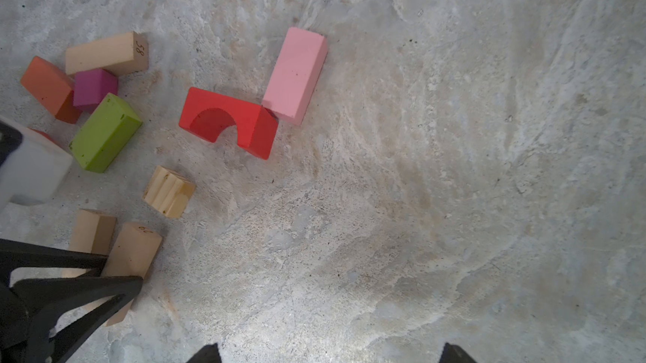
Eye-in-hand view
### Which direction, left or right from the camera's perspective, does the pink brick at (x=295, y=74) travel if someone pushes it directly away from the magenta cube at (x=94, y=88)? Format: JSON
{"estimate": "right"}

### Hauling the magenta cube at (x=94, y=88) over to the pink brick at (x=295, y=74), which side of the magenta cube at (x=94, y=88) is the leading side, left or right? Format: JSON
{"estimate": "right"}

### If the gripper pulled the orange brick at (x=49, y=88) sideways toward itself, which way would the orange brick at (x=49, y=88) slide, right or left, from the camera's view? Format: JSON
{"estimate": "right"}

